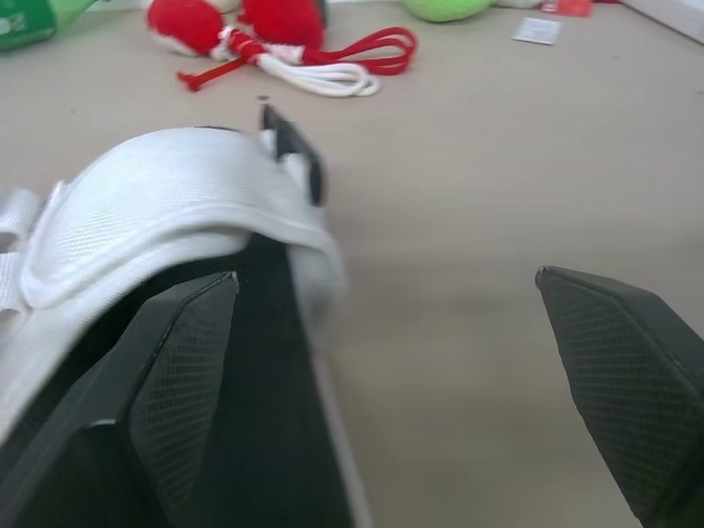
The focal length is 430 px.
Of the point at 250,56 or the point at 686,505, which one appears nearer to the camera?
the point at 686,505

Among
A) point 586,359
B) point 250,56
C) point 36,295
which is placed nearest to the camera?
point 586,359

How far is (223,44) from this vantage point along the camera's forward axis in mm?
327

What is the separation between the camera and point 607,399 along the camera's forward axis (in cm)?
7.6

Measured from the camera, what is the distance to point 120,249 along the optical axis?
106 mm

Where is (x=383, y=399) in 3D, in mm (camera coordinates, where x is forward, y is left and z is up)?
(132, -9, -42)

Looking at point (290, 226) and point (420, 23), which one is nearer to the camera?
point (290, 226)

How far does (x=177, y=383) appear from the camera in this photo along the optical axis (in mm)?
69

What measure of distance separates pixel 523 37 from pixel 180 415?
0.436 metres

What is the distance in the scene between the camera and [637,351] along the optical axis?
68mm

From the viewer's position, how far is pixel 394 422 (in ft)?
0.416

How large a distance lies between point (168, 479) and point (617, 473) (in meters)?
0.074

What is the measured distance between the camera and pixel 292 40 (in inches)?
13.14

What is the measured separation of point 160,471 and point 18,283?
9.2 centimetres

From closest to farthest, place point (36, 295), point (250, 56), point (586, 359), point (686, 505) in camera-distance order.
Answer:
point (686, 505) < point (586, 359) < point (36, 295) < point (250, 56)

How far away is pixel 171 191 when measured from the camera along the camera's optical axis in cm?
11.4

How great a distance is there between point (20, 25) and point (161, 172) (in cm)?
33.4

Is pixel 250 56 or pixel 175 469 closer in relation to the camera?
pixel 175 469

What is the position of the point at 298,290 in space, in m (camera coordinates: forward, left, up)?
(0.127, 0.016, -0.008)

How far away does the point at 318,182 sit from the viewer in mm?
148

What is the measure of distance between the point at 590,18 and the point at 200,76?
1.298ft

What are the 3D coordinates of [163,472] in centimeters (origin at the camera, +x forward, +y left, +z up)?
(6.3, 2.8, -3.1)

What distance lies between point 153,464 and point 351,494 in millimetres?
63
